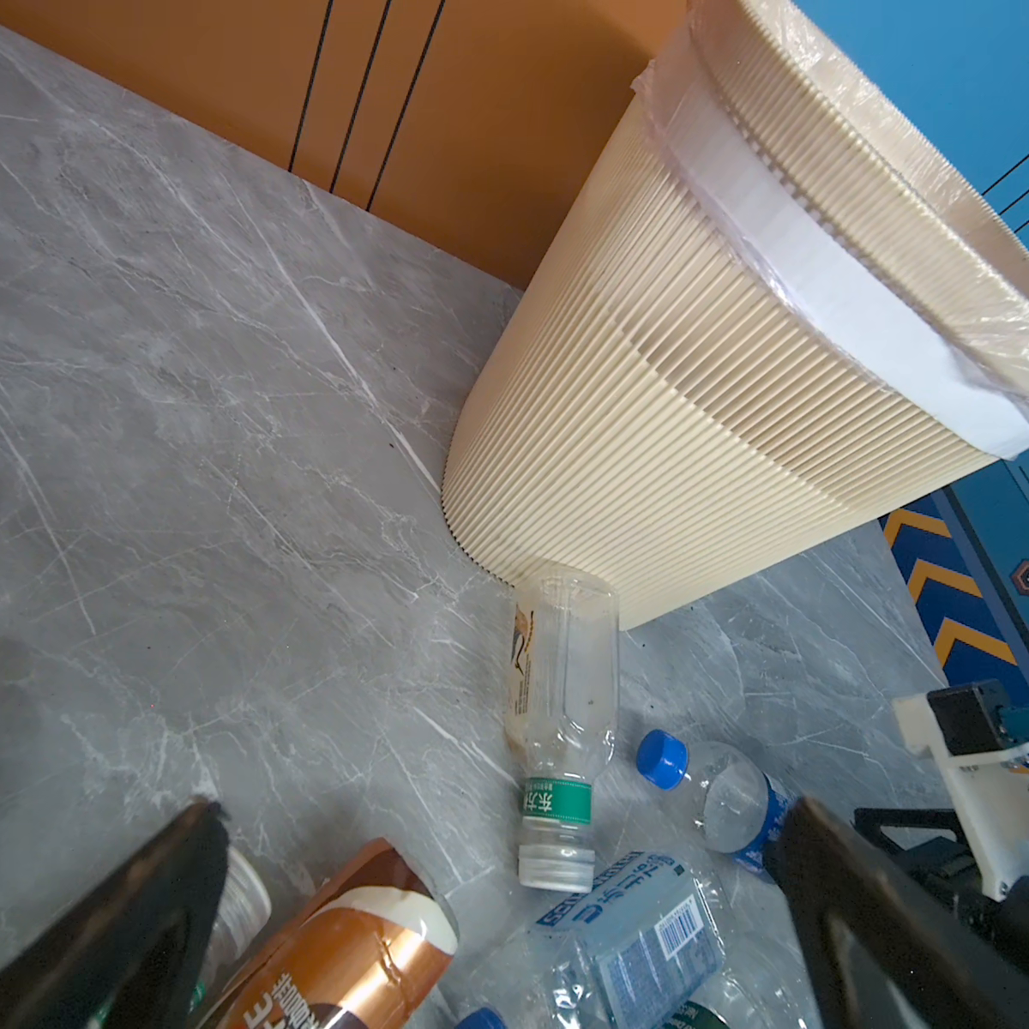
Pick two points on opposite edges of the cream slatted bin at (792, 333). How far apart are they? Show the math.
Real size: about 34.7 cm
Edges: (553, 561), (956, 172)
Apparent size = sqrt((956 - 553)^2 + (561 - 172)^2) = 560 px
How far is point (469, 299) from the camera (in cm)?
55.6
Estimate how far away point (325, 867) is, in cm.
27.7
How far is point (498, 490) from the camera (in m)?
0.366
